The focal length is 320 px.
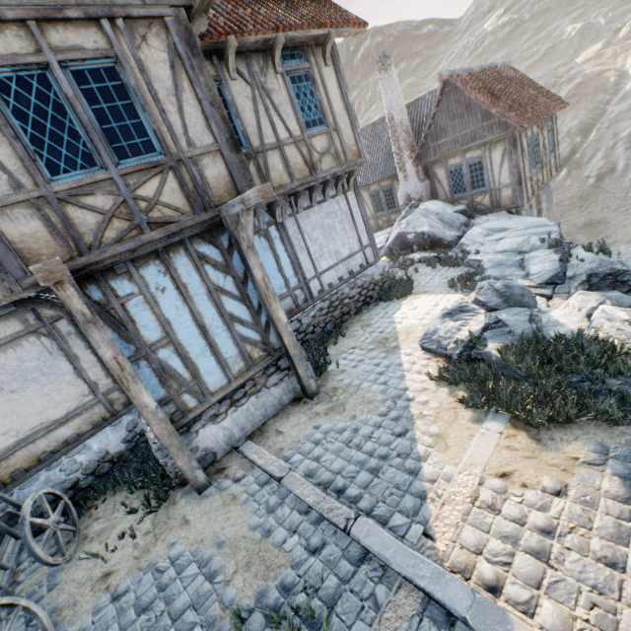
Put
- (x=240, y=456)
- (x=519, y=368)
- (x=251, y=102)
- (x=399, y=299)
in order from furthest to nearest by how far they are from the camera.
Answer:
(x=399, y=299) → (x=251, y=102) → (x=240, y=456) → (x=519, y=368)

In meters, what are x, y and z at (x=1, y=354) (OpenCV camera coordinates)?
(-5.62, 0.70, 5.64)

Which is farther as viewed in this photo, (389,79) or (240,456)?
(389,79)

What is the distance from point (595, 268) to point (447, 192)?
10042 millimetres

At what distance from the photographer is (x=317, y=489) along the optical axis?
452 cm

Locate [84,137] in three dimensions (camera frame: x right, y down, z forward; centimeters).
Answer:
(-317, -244, 433)

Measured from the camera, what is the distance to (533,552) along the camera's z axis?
10.1ft

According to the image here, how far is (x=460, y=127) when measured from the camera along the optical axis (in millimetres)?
13578

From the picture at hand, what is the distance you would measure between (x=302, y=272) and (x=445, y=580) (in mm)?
6965

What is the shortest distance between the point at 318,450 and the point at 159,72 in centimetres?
645

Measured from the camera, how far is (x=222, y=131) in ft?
17.8

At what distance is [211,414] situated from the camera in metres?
5.86

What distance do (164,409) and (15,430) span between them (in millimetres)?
2995

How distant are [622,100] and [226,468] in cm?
5144

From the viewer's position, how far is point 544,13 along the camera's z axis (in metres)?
62.4

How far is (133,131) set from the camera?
4.66 meters

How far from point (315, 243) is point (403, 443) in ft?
19.4

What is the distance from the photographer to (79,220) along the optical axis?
4.37m

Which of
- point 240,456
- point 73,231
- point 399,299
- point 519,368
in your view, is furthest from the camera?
point 399,299

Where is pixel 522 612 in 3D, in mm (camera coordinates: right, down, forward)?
(1786, 2571, 2729)

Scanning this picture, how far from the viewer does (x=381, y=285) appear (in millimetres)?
10359

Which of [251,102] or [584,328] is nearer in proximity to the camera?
[584,328]

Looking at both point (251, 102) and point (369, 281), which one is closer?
point (251, 102)
